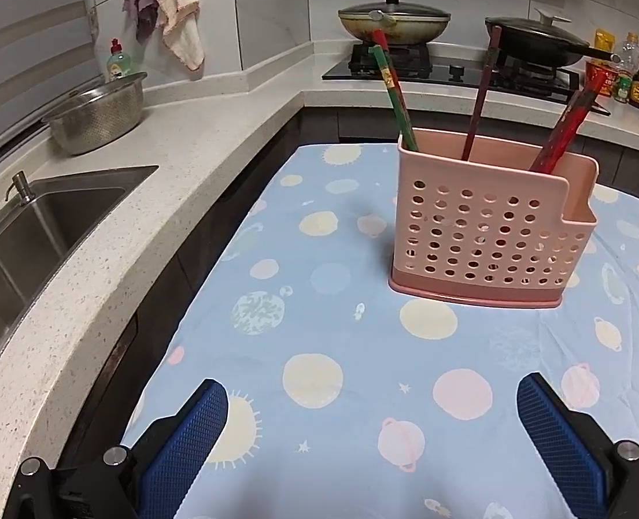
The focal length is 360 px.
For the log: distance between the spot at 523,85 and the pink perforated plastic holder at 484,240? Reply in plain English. Measured in 3D, the distance from the spot at 523,85 to the pink perforated plastic holder at 484,240 is 77.0 centimeters.
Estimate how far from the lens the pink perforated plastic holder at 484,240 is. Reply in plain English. The estimated depth of the pink perforated plastic holder at 484,240 from the camera is 27.4 centimeters.
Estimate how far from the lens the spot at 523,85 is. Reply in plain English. The camera sees the spot at 523,85 at a depth of 75.4 centimeters.
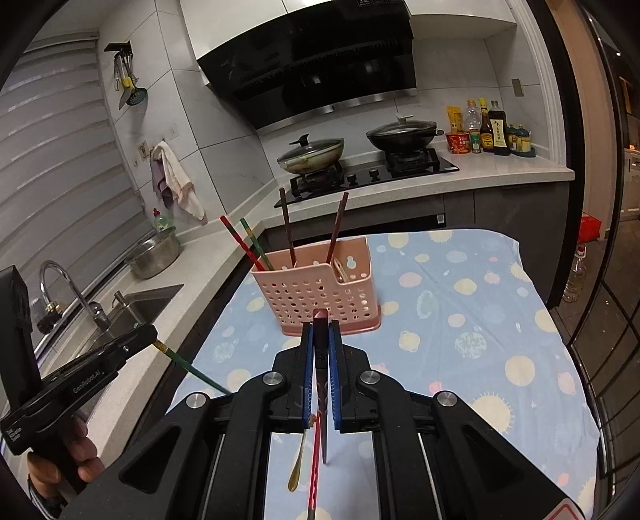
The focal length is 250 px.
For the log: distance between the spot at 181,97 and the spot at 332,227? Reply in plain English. Measured in 3D, the distance from the spot at 181,97 to the spot at 332,227 is 80.8 centimeters.
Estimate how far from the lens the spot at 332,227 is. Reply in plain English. The estimated depth of the spot at 332,227 from the camera is 90.1 centimeters.
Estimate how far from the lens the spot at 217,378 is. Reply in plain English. The camera sees the spot at 217,378 at a depth of 39.9 centimeters.
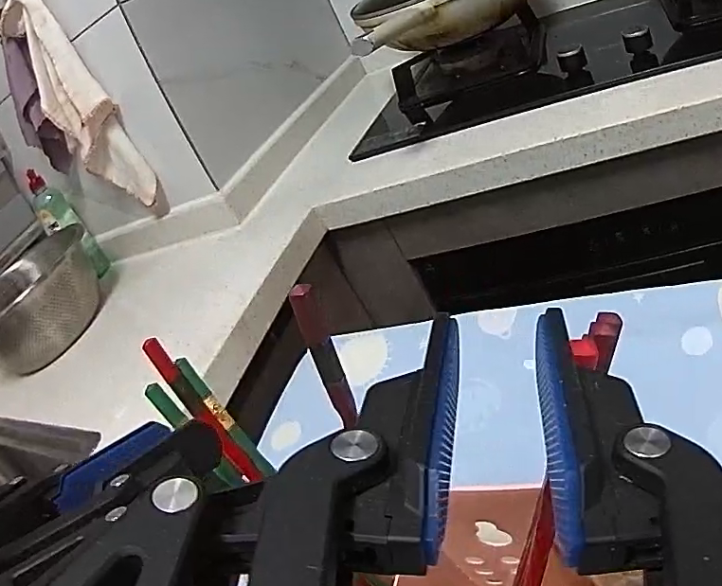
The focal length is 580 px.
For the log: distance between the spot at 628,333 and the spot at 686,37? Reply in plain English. Measured in 3D, the distance from the spot at 628,333 to the spot at 686,37 is 48.1 centimeters.
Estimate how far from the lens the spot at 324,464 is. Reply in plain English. The estimated depth of the spot at 324,464 from the camera is 8.1 centimeters.
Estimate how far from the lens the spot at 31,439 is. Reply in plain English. The camera sees the spot at 31,439 at a depth of 64.6 centimeters.
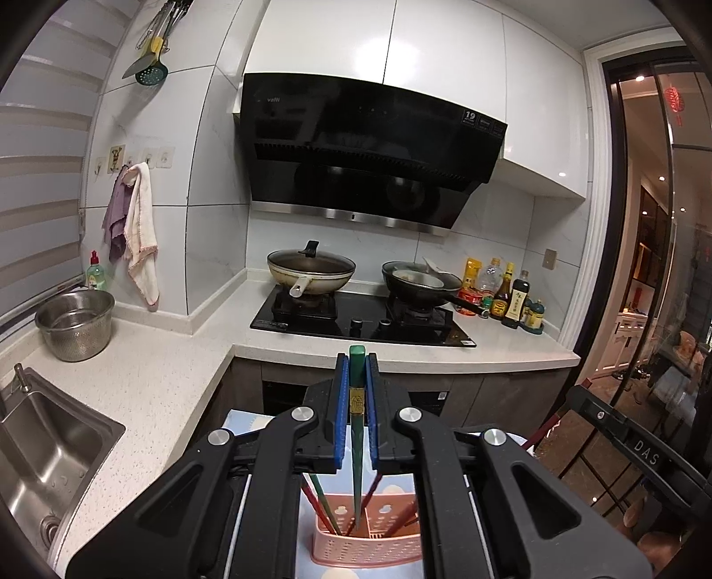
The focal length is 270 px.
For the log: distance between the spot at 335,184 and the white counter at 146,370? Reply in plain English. Measured in 3D, the distance from the spot at 335,184 to the white counter at 146,370 is 90.6 centimeters.
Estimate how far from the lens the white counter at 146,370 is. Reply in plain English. The estimated depth of the white counter at 146,370 from the camera is 47.5 centimeters.
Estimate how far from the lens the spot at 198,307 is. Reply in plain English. The camera sees the spot at 198,307 at a depth of 72.6 centimeters.
